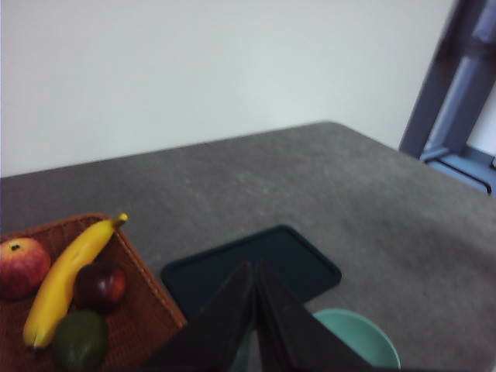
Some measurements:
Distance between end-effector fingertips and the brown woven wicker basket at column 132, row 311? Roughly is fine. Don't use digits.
Forty centimetres.
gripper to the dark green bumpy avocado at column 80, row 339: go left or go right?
Left.
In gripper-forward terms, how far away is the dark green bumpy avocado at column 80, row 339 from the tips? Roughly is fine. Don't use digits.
Nineteen centimetres.
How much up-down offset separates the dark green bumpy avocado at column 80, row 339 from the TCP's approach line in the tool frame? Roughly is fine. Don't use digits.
Twenty-two centimetres down.
